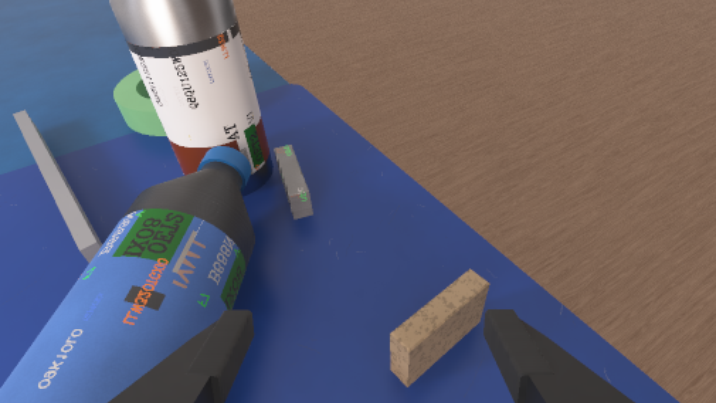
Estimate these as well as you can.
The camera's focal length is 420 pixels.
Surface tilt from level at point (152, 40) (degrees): 90
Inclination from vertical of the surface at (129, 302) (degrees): 70
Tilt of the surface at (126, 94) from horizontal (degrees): 0
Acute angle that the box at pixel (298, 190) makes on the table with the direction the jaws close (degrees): 71
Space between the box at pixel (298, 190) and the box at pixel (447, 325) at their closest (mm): 113
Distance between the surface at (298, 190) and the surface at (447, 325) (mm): 129
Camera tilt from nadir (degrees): 48
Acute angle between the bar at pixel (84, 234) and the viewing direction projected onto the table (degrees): 38
